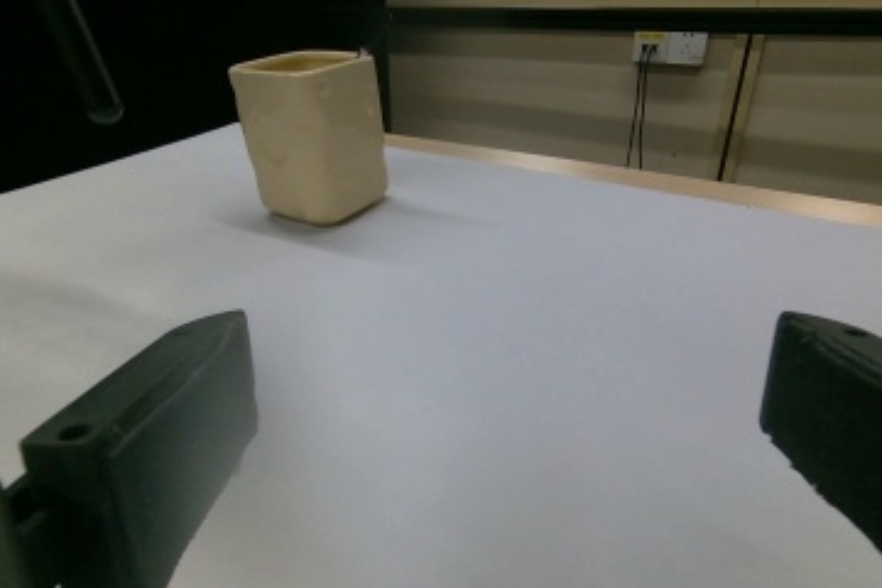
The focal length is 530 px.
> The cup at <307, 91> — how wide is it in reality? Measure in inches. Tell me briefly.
The cup at <307, 91> is roughly 3.8 inches across.
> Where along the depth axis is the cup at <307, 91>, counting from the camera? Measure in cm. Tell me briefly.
The range from the camera to the cup at <307, 91> is 33.6 centimeters.
